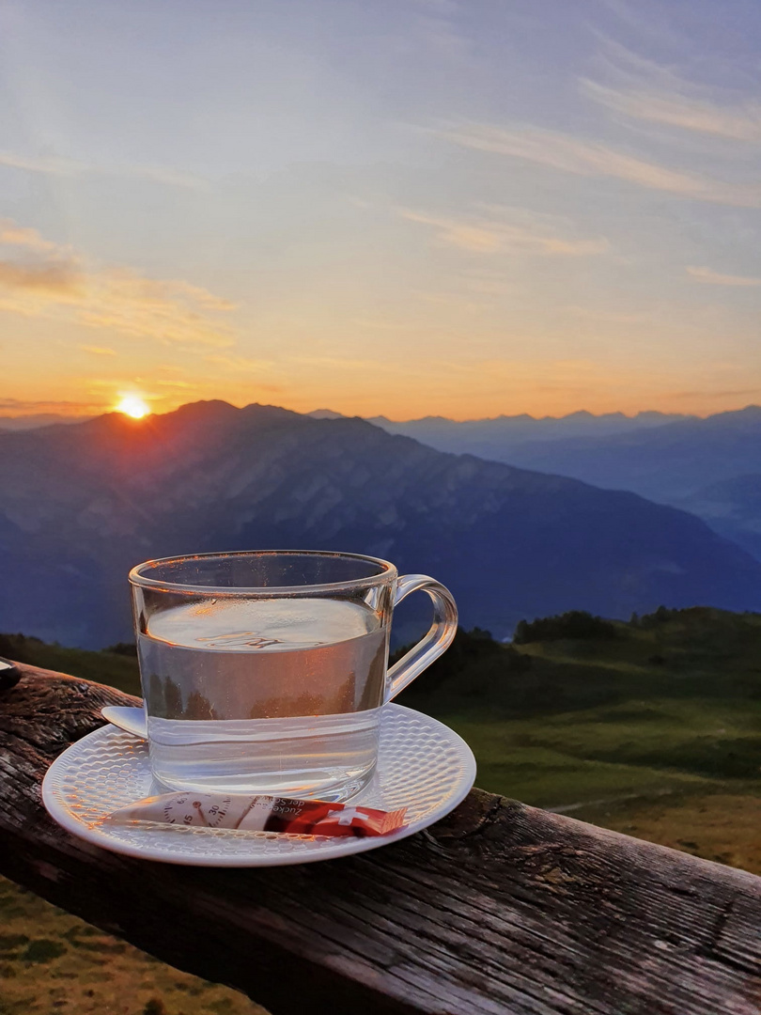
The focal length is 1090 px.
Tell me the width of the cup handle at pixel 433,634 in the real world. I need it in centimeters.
2.6 cm

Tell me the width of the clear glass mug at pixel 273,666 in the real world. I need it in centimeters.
10.8 cm

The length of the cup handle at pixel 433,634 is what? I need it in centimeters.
4.9 cm

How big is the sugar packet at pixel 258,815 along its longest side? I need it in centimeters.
9.3 cm

